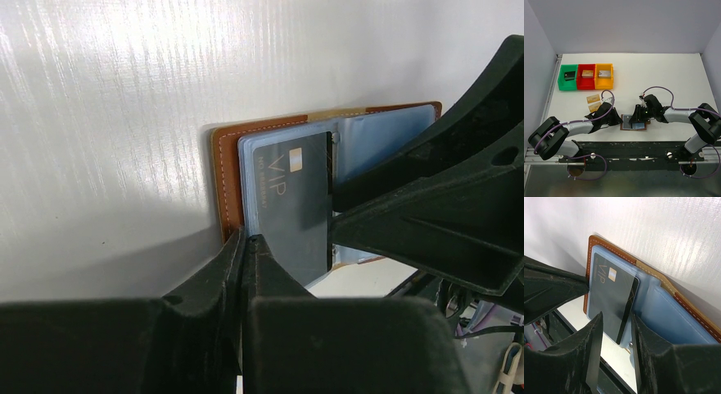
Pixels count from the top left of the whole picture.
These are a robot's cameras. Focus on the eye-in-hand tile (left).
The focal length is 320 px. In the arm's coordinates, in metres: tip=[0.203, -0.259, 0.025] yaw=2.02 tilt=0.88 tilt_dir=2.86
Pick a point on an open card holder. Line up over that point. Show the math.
Open card holder: at (225, 164)
Where the gripper would land: (235, 233)
Gap right in the image ≈ -0.007 m
Gap up in the image ≈ 0.036 m
Image right, in the arm's axes = (cos(yaw), sin(yaw)) = (cos(2.02), sin(2.02)) = (-0.434, 0.901)
Image up, in the arm's axes = (-sin(yaw), cos(yaw)) = (-0.901, -0.434)
Move = gap right * image right + gap up * image up = -0.007 * (-0.434, 0.901) + 0.036 * (-0.901, -0.434) = (-0.029, -0.022) m
New position = tip + move = (0.203, -0.259) + (-0.029, -0.022) = (0.174, -0.281) m
Distance to move = sqrt((-0.029)^2 + (-0.022)^2) = 0.036 m
Lined up to begin with (within 0.02 m)? 0.036 >= 0.02, so no
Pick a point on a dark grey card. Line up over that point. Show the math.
Dark grey card: at (291, 204)
Where the gripper would land: (235, 233)
Gap right in the image ≈ 0.029 m
Gap up in the image ≈ 0.012 m
Image right, in the arm's axes = (cos(yaw), sin(yaw)) = (cos(2.02), sin(2.02)) = (-0.434, 0.901)
Image up, in the arm's axes = (-sin(yaw), cos(yaw)) = (-0.901, -0.434)
Move = gap right * image right + gap up * image up = 0.029 * (-0.434, 0.901) + 0.012 * (-0.901, -0.434) = (-0.023, 0.021) m
New position = tip + move = (0.203, -0.259) + (-0.023, 0.021) = (0.180, -0.238) m
Distance to move = sqrt((-0.023)^2 + 0.021^2) = 0.031 m
Lined up to begin with (within 0.02 m)? 0.031 >= 0.02, so no
